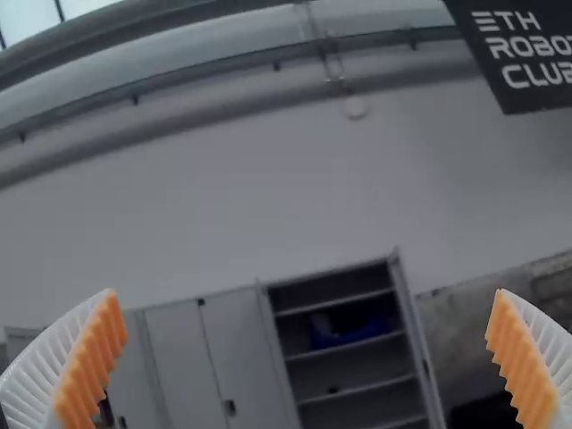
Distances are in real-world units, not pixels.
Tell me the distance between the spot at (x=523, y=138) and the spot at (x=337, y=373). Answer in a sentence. The distance of the spot at (x=523, y=138) from the spot at (x=337, y=373) is about 9.6 ft.
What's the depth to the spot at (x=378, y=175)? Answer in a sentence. The z-distance from the camera to the spot at (x=378, y=175) is 14.4 ft.
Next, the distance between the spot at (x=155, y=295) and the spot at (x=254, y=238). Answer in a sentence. Measured point to point, the spot at (x=155, y=295) and the spot at (x=254, y=238) are 3.2 ft apart.
